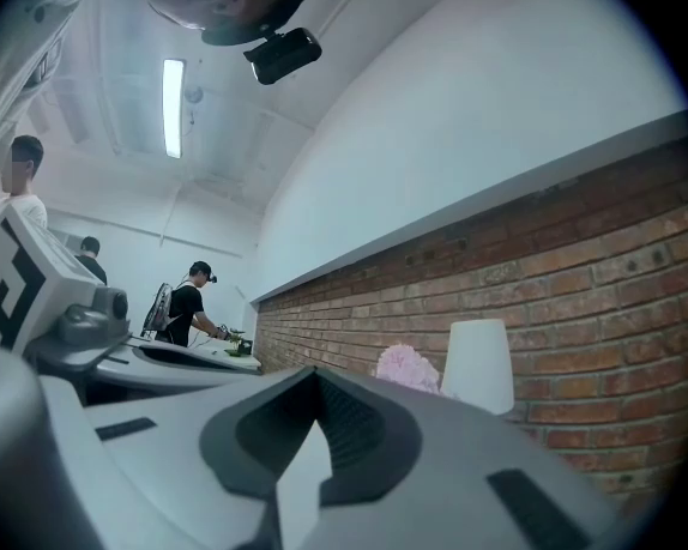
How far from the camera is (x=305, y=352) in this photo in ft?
3.588

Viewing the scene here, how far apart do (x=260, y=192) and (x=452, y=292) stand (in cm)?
292.9

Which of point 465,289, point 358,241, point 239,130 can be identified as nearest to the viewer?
point 465,289

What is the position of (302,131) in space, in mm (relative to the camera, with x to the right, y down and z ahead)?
(-405, -1566, 1640)

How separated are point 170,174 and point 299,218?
268.7 cm

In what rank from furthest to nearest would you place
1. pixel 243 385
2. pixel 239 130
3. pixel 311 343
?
pixel 239 130 > pixel 311 343 > pixel 243 385

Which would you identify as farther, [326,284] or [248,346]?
[248,346]

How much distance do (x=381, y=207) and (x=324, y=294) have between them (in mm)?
631

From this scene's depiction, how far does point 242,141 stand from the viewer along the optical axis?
5.561 feet

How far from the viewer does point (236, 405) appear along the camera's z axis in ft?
0.168

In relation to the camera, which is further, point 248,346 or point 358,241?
point 248,346

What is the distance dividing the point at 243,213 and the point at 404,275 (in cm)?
287.3

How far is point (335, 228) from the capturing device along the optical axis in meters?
0.864

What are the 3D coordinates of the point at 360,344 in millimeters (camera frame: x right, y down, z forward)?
(74, 302, 758)

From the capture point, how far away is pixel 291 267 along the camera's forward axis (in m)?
1.212

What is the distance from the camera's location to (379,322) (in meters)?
0.710

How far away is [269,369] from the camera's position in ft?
5.062

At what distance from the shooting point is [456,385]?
0.291 meters

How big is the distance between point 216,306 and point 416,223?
2.580 m

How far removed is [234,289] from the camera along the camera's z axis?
230.8 centimetres

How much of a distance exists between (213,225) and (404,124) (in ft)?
9.067

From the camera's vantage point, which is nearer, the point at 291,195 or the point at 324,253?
the point at 324,253

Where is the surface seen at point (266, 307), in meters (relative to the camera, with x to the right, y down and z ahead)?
(-0.921, 0.388, 2.015)
